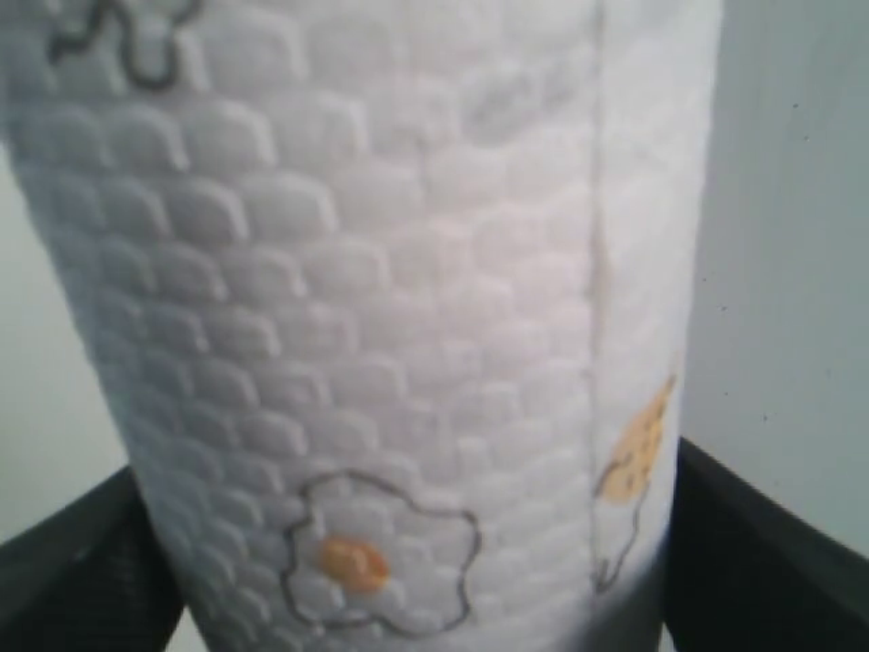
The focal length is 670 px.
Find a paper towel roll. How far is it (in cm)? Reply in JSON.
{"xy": [370, 243], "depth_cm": 5.6}
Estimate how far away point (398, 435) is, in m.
0.065
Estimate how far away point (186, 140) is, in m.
0.053
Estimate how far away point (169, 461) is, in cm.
7.2
